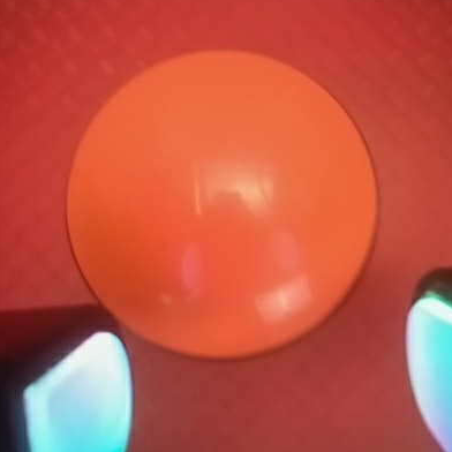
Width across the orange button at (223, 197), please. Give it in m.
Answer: 0.070 metres
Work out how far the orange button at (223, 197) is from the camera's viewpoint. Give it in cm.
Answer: 8.5 centimetres
